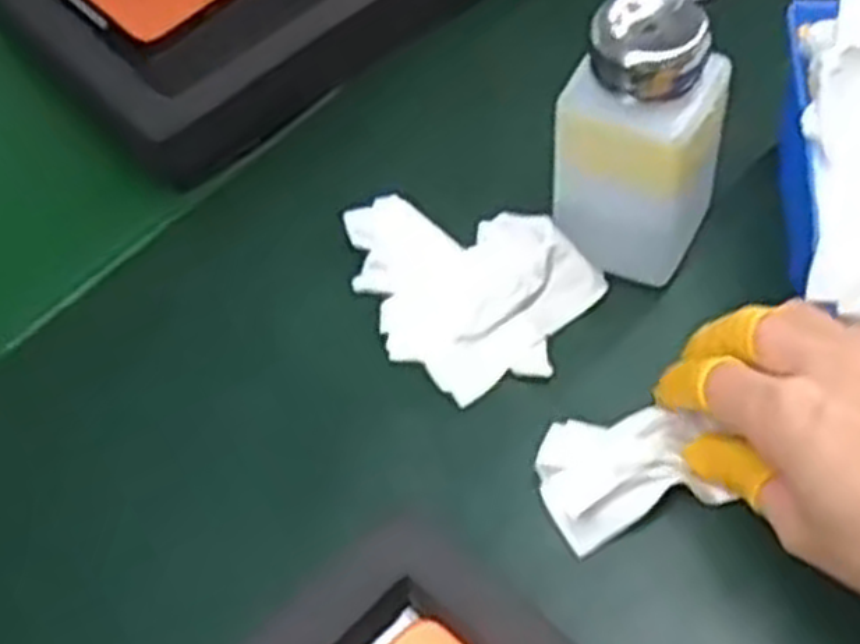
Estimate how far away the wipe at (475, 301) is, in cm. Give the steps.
Endpoints: (352, 288), (607, 288)
Real span ≈ 10.0 cm
Apparent span = 607 - 352 = 255 px
Focal length ≈ 1110 px
Depth = focal length * real span / apparent span = 1110 * 10.0 / 255 = 43.5 cm
